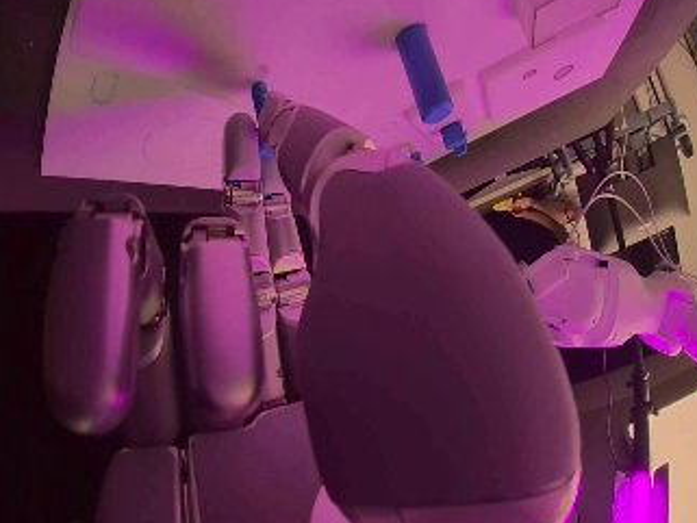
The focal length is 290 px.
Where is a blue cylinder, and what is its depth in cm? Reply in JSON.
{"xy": [433, 103], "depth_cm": 11.9}
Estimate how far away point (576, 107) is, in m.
0.36
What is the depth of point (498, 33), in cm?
16.0
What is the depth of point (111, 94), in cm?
11.1
